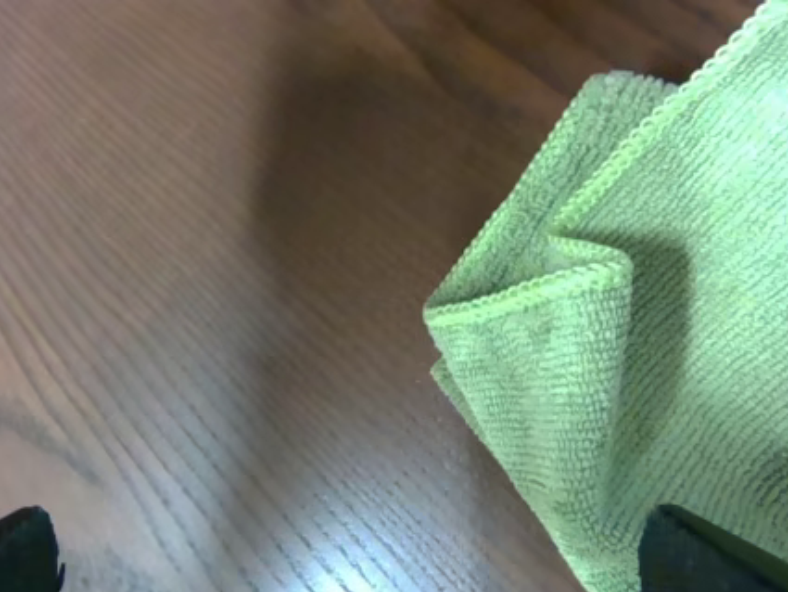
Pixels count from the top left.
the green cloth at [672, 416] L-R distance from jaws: Right: 78 millimeters
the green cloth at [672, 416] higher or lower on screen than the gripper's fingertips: Higher
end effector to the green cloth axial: 47 millimeters
